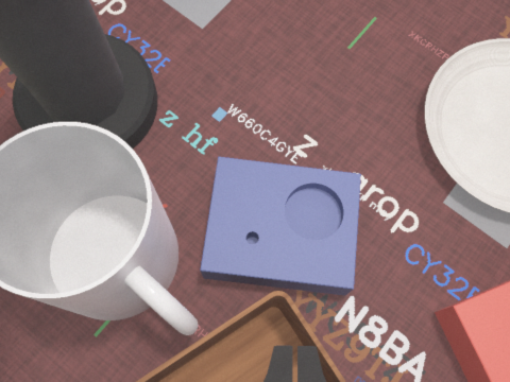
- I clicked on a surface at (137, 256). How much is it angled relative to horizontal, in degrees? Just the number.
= 89
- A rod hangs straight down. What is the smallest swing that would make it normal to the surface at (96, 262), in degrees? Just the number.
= 0
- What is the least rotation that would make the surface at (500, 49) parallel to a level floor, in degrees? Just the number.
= 46
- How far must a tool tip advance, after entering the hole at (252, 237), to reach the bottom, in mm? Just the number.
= 13
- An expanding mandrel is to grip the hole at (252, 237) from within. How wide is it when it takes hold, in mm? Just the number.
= 8
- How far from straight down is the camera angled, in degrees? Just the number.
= 19
